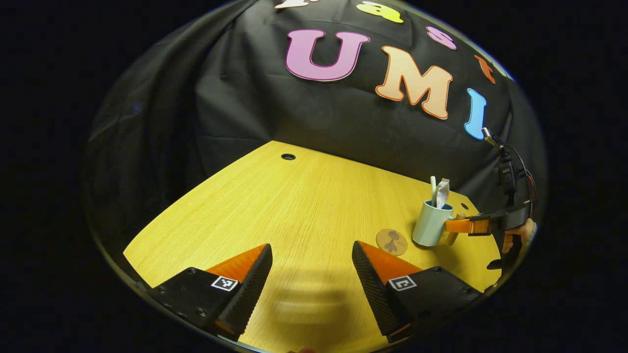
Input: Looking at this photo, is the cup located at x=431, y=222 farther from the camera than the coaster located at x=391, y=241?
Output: no
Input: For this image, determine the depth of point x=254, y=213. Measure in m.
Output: approximately 0.308 m
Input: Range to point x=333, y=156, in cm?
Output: approximately 65.1 cm
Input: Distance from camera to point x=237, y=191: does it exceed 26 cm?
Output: yes
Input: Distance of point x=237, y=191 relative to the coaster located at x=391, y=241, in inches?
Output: approximately 15.1 in
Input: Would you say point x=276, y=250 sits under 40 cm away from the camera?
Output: yes
